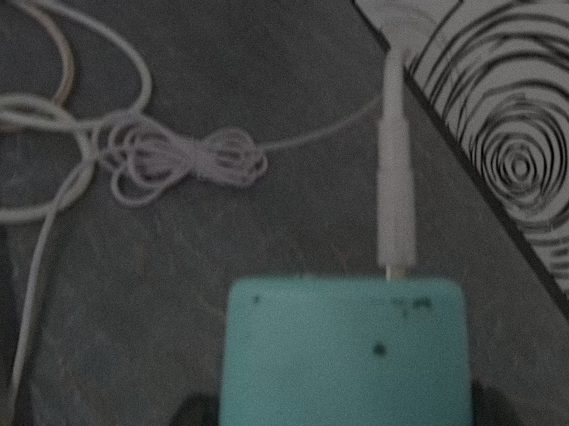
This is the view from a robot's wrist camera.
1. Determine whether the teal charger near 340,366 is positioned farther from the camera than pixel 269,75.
no
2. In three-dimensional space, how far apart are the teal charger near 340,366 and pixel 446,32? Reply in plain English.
Somewhere around 52.4 cm.
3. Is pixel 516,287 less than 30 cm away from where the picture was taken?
no
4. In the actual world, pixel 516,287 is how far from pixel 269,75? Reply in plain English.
Around 26.9 cm, point to point.
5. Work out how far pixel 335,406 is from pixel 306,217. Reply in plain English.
31.8 cm
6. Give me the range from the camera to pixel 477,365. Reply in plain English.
Roughly 38.6 cm from the viewpoint.
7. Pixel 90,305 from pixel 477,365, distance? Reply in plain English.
25.6 cm or so.
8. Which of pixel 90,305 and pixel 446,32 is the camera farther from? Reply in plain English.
The farther one is pixel 446,32.
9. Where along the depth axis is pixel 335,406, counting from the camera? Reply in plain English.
Depth: 8.8 cm.
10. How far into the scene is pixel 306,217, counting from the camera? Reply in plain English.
Roughly 40.4 cm.
